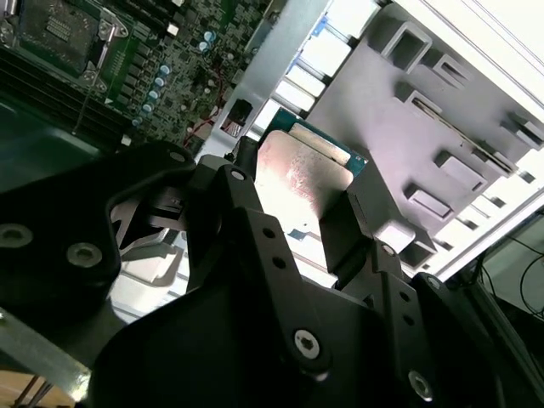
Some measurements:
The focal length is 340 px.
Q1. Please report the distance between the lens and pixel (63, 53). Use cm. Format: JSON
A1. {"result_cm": 29.5}

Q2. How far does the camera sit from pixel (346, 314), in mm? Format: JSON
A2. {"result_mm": 86}

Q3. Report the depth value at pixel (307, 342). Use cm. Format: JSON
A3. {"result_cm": 6.5}

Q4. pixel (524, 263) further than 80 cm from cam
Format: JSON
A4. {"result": true}

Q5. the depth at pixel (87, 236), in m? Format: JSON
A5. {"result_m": 0.070}

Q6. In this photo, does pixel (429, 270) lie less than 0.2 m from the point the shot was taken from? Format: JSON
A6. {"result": false}

